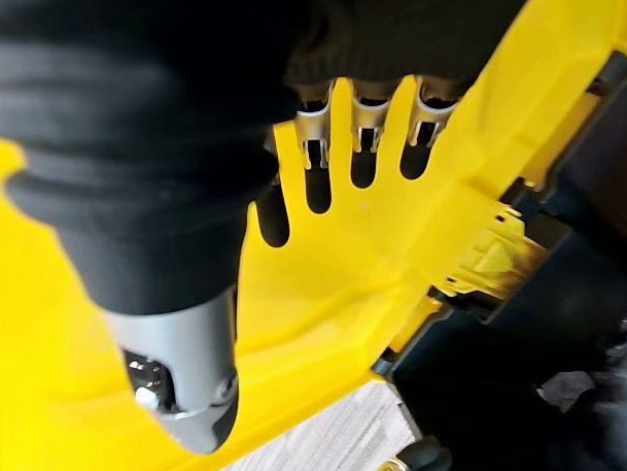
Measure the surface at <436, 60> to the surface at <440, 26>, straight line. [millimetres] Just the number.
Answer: 12
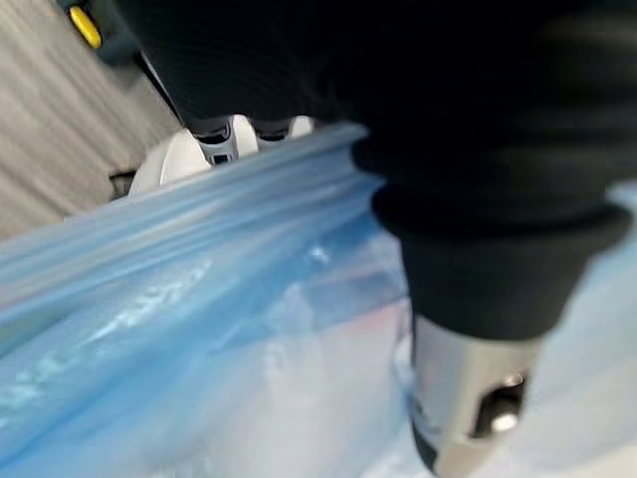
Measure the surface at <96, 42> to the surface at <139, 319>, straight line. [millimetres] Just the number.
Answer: 1392
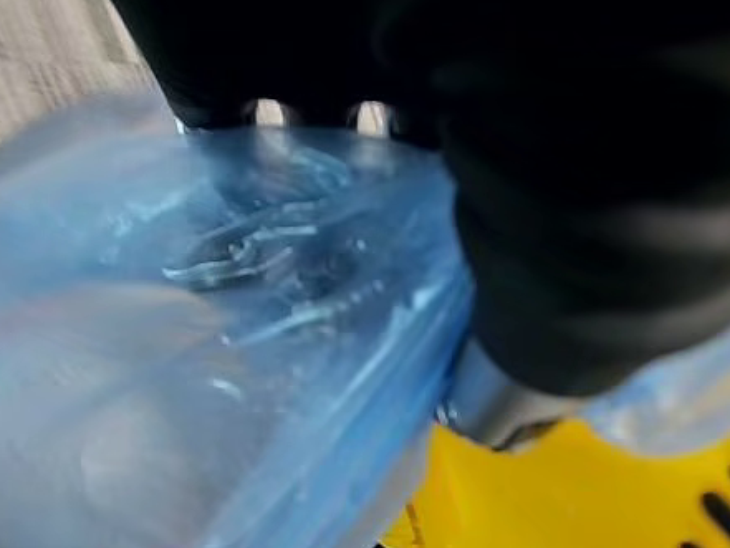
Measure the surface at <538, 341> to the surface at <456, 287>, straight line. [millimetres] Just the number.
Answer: 35
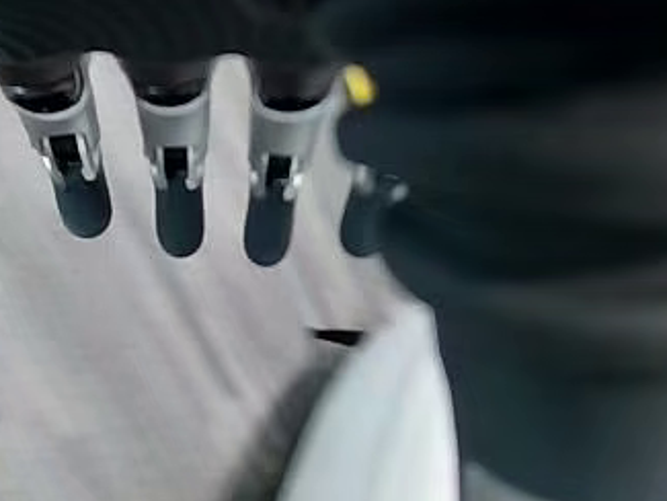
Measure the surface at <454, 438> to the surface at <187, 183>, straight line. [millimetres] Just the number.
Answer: 129
